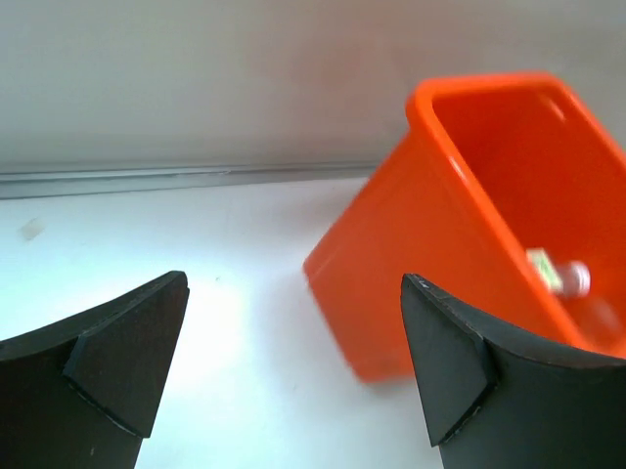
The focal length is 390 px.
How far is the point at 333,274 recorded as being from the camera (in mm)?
574

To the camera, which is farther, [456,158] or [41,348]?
[456,158]

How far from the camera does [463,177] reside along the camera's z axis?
0.32 m

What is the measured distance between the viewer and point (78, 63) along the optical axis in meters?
0.43

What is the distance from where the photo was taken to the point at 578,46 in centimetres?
68.6

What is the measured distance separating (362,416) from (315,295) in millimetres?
199

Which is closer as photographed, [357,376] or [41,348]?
[41,348]

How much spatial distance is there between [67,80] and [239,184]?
30.1 cm

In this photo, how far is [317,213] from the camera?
2.375ft

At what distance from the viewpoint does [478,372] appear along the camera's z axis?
0.08 metres

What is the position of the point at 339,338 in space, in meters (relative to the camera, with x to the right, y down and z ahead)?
(0.055, 0.160, 0.611)

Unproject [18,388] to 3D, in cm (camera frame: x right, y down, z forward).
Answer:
(-4.8, 2.5, 6.3)

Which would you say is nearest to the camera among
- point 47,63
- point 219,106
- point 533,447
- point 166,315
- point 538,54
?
point 533,447

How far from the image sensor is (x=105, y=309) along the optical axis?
0.10 m

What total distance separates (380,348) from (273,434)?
0.19 metres

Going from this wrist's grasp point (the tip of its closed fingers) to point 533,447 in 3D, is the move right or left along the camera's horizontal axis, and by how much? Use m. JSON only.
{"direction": "right", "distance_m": 0.046}

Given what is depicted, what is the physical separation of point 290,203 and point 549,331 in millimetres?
486

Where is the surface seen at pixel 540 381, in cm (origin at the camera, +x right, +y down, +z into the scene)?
(3.8, 2.3, 6.1)

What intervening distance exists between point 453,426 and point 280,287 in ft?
1.76

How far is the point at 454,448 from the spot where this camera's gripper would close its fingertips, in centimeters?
7.8

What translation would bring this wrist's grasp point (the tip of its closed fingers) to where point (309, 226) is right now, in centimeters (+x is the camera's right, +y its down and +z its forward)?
(1.3, -3.9, 55.4)

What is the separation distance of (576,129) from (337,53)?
329 millimetres

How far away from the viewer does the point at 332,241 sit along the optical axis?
55.8 centimetres

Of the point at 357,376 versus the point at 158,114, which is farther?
the point at 357,376

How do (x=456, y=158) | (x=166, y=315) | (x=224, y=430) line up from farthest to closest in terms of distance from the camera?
(x=224, y=430), (x=456, y=158), (x=166, y=315)

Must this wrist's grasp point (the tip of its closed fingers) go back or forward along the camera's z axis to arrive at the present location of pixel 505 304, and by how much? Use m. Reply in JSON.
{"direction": "forward", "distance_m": 0.179}

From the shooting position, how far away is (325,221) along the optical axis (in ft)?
2.37
